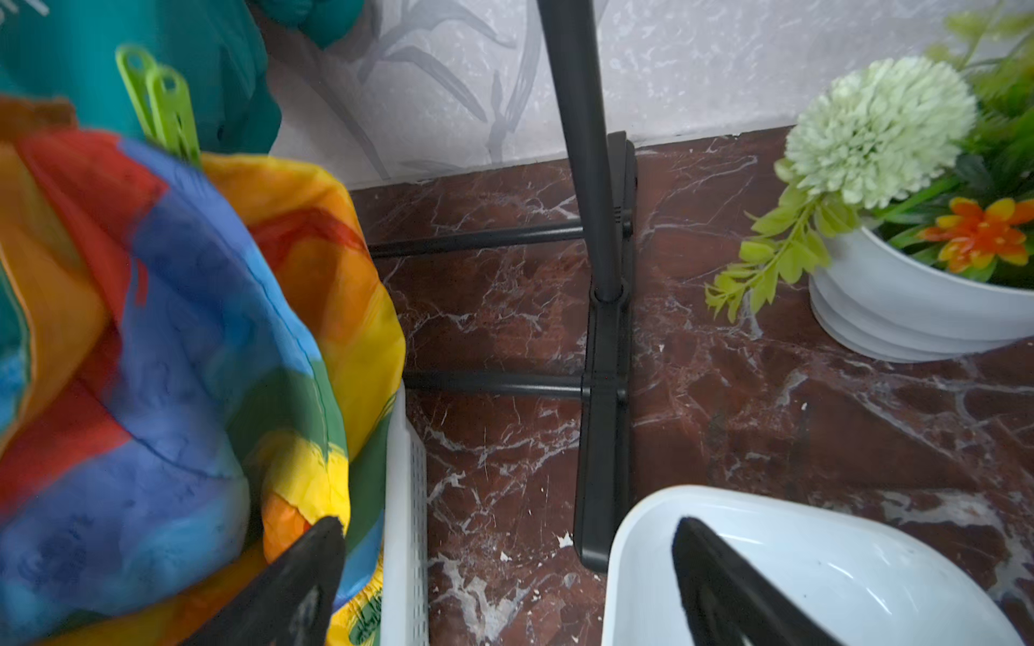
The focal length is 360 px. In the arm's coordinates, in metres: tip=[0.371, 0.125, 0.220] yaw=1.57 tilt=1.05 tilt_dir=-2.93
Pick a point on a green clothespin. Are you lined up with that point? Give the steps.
Green clothespin: at (156, 86)
Where the gripper would land if lowered vertically: (601, 549)
Gap right in the picture ≈ -0.112 m
Gap up in the picture ≈ 0.135 m
Picture right, in the arm's axes = (cos(yaw), sin(yaw)) = (cos(1.57), sin(1.57)) = (0.001, 1.000)
Picture up, in the arm's axes = (-sin(yaw), cos(yaw)) = (-1.000, 0.001)
Move = gap right × picture right + gap up × picture up = -0.112 × (0.001, 1.000) + 0.135 × (-1.000, 0.001) = (-0.135, -0.112) m
Goal = tip + move = (0.371, 0.125) + (-0.135, -0.112) = (0.236, 0.013) m
Length of the move = √((-0.135)² + (-0.112)²) = 0.175 m
Lined up (within 0.02 m)? 0.175 ≥ 0.02, so no
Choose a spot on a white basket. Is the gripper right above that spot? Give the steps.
White basket: at (404, 604)
Where the gripper would land if lowered vertically: (601, 549)
Gap right in the picture ≈ -0.099 m
Gap up in the picture ≈ -0.025 m
Picture right, in the arm's axes = (cos(yaw), sin(yaw)) = (cos(1.57), sin(1.57)) = (0.001, 1.000)
Picture up, in the arm's axes = (-sin(yaw), cos(yaw)) = (-1.000, 0.001)
Move = gap right × picture right + gap up × picture up = -0.099 × (0.001, 1.000) + (-0.025) × (-1.000, 0.001) = (0.025, -0.099) m
Goal = tip + move = (0.371, 0.125) + (0.025, -0.099) = (0.396, 0.026) m
Length of the move = √(0.025² + (-0.099)²) = 0.102 m
Lined up (within 0.02 m)? 0.102 ≥ 0.02, so no
